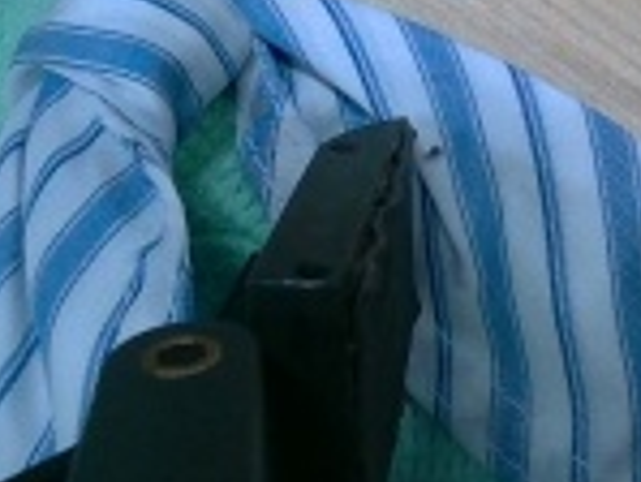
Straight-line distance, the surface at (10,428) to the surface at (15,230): 19 mm.
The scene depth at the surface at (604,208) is 88 mm.
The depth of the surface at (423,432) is 92 mm.
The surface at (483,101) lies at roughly 93 mm from the camera.
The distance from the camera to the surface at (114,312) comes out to 91 mm.
